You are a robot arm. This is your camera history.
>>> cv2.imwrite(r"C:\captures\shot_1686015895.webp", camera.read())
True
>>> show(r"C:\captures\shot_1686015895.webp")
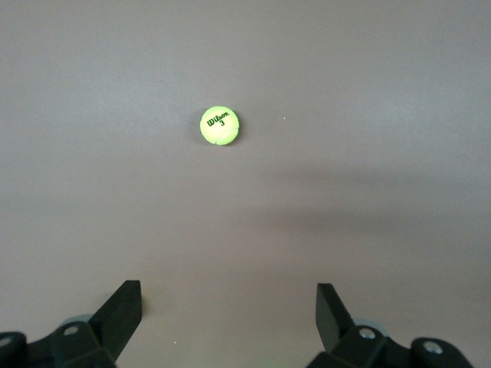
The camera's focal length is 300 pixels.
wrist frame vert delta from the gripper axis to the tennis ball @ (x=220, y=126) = 13.5 centimeters up
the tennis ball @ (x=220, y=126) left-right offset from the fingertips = 3.7 centimeters left
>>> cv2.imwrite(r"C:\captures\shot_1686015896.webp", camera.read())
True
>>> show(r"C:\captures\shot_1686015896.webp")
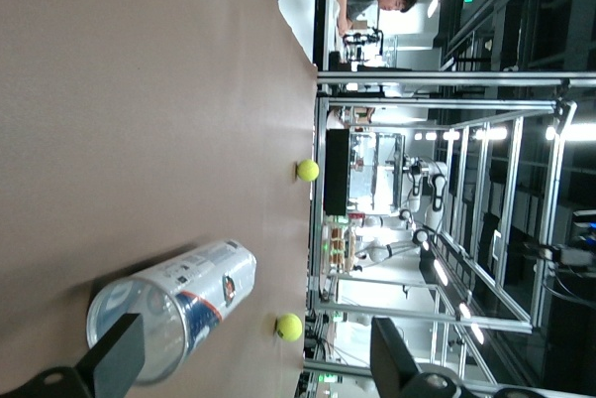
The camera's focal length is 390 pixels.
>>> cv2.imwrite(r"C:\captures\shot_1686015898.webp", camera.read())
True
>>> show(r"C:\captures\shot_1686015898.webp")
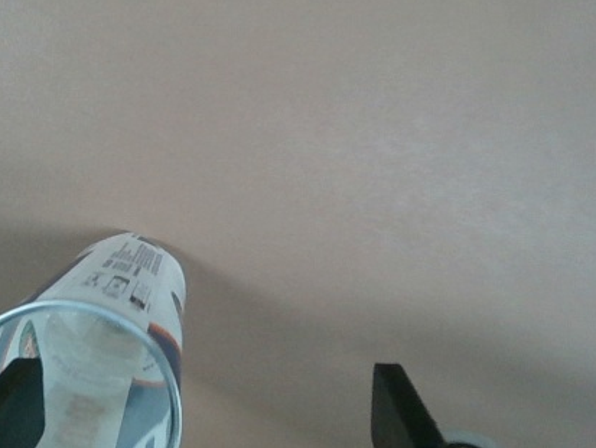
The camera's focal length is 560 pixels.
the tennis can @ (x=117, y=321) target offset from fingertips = 3.6 centimeters left, 0.8 centimeters up, 4.1 centimeters forward
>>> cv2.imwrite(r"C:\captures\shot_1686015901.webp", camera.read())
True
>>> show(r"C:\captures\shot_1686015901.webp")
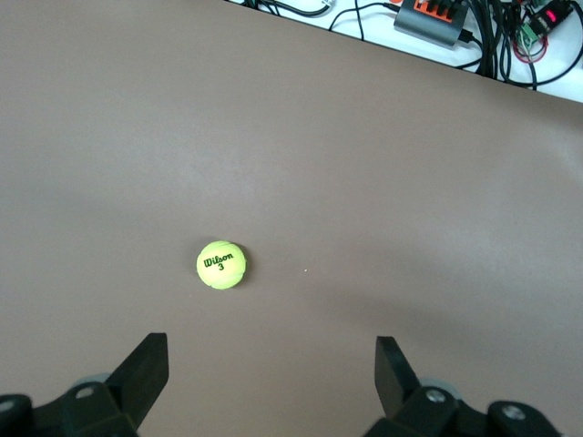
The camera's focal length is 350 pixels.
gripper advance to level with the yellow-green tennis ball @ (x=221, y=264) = 31.9 centimeters
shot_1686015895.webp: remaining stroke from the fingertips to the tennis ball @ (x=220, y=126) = 36.0 centimeters
